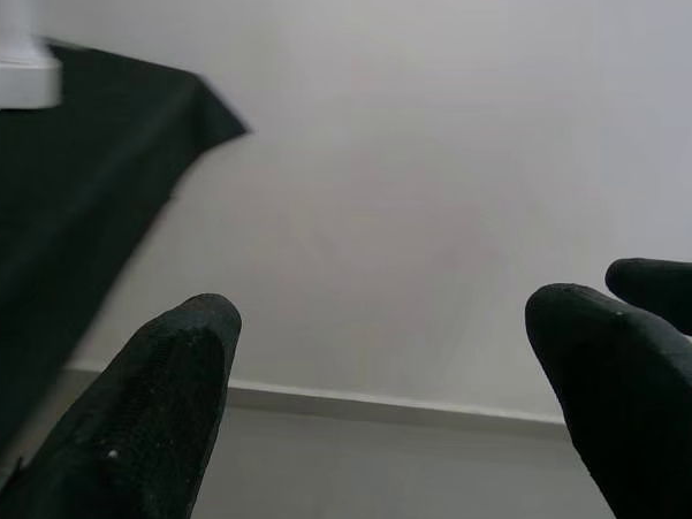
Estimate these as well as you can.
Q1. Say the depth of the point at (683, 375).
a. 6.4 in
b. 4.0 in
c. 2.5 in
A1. c

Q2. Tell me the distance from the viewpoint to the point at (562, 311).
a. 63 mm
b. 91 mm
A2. b

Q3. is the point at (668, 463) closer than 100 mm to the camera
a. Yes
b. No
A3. a

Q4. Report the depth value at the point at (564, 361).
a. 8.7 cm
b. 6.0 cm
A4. a

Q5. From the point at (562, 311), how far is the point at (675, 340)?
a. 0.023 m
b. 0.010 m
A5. a

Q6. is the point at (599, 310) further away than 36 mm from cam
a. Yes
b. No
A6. a

